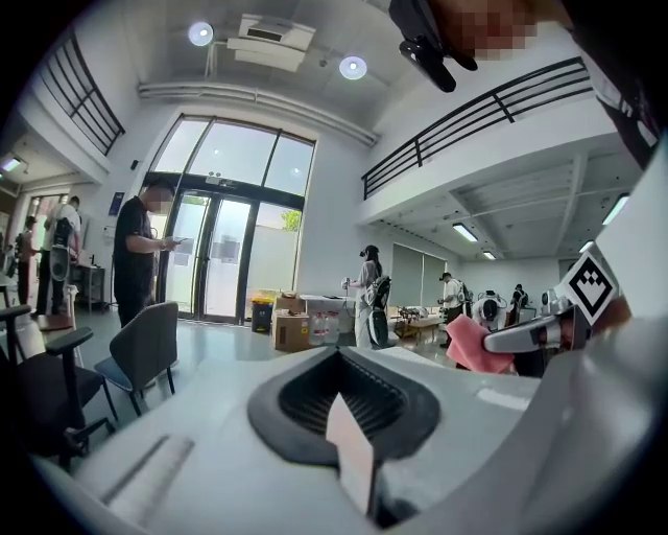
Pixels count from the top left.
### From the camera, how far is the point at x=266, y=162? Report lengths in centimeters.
278.8

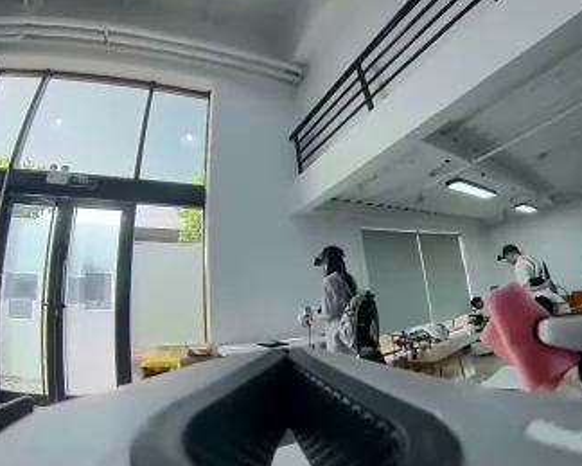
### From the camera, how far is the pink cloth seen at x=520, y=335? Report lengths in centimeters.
21.1

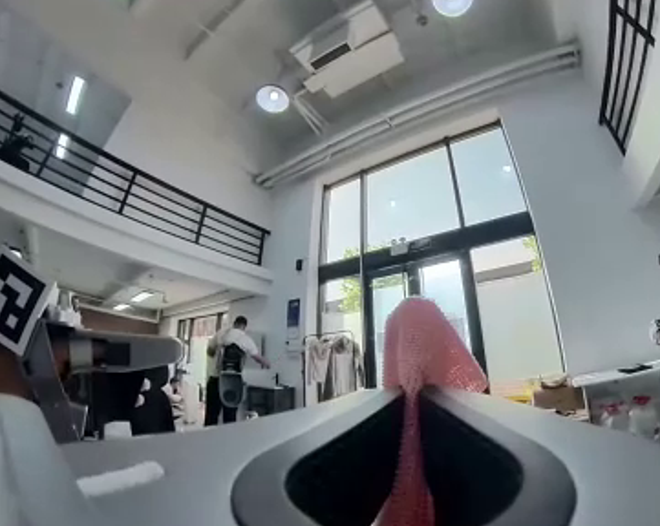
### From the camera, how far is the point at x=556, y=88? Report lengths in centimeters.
251.9

